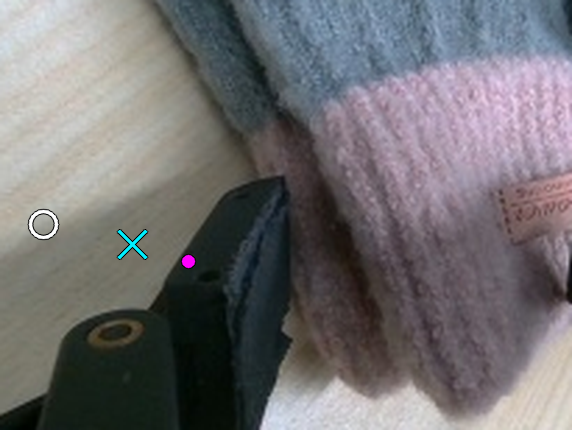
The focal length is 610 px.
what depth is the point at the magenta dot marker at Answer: Roughly 7.3 cm from the viewpoint.
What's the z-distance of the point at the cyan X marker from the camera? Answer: Close to 10.5 cm.
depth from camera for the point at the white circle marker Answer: I'd say 9.8 cm.
